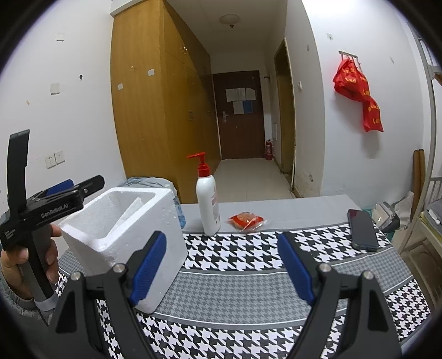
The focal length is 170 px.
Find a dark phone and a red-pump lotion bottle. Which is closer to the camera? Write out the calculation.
Dark phone: pixel (361, 229), depth ≈ 30.9 cm
Red-pump lotion bottle: pixel (207, 204), depth ≈ 37.5 cm
Depths: 30.9 < 37.5
Closer to the camera: dark phone
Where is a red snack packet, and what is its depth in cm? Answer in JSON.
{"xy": [246, 220], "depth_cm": 41.4}
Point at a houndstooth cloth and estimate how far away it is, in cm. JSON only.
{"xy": [249, 257], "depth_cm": 33.0}
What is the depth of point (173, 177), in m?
1.510
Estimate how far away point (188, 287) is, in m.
0.271
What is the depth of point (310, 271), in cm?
7.2
